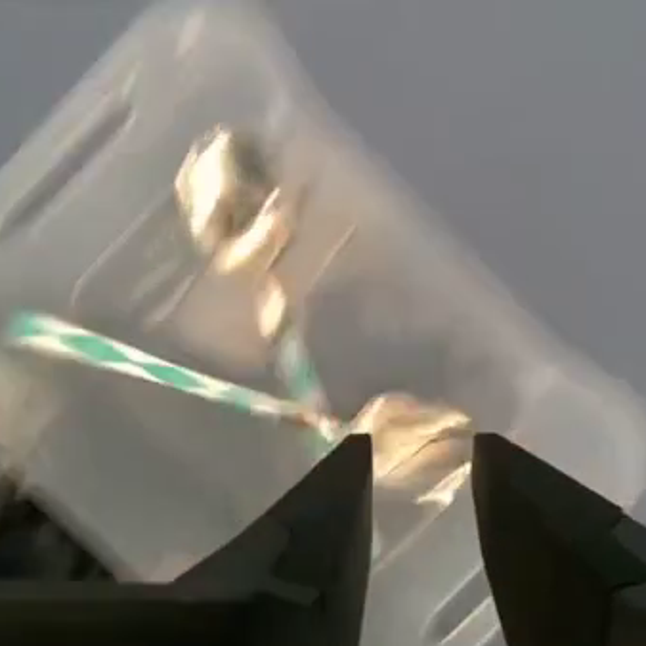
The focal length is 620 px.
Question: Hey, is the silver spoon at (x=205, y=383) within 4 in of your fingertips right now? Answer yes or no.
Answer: no

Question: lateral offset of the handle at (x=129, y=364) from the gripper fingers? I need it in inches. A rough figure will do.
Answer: 4 in to the left

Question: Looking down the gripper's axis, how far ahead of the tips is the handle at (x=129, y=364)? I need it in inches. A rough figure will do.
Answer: 5 in

